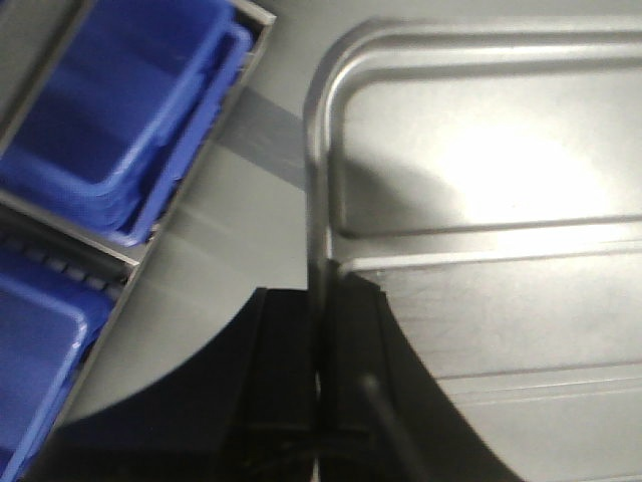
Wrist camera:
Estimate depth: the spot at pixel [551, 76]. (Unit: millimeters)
Approximately 128 mm.
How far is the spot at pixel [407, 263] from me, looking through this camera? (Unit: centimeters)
Approximately 12.9 cm.
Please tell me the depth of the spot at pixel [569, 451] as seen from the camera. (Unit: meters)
Approximately 0.171 m.
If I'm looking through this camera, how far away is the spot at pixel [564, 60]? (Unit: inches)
Approximately 4.9 in.
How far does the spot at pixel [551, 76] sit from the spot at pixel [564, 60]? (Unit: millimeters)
Approximately 5 mm.
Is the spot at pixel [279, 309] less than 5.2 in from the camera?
Yes.
